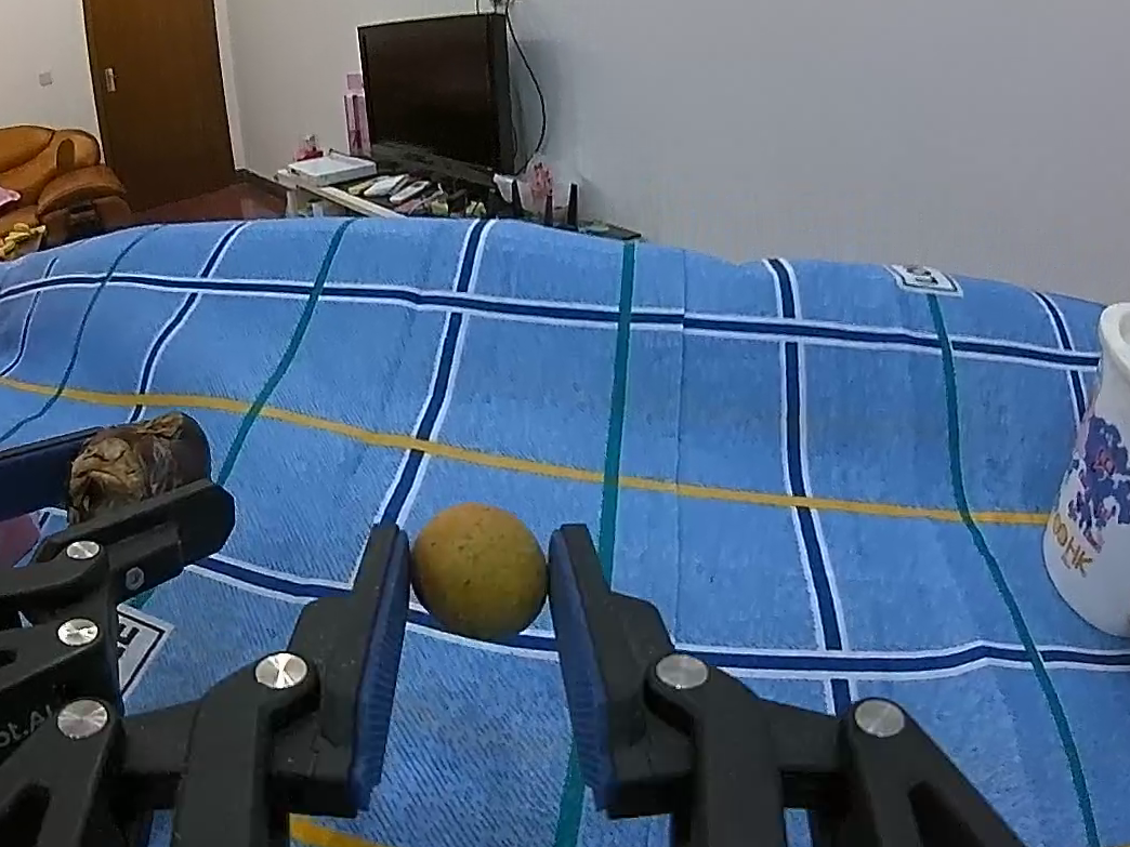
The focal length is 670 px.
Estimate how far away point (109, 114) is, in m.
3.548
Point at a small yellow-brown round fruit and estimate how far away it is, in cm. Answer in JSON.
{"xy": [480, 570], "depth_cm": 11.5}
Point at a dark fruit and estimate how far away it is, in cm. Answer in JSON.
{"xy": [136, 457], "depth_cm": 15.1}
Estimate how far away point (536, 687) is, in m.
0.175
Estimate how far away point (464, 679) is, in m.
0.179
